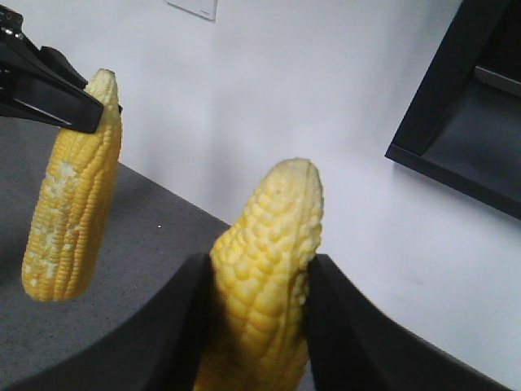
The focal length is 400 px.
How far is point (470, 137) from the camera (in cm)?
42.4
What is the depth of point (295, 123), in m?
0.587
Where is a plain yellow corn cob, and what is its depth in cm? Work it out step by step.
Position in the image: (71, 211)
Edge pixels: (48, 300), (107, 71)
Span in the image = sqrt((107 - 48)^2 + (300 - 71)^2) = 236 px
Real span ≈ 17.8 cm
Depth = focal length * real span / span in the image = 400 * 17.8 / 236 = 30.2 cm
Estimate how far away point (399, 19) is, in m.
0.456
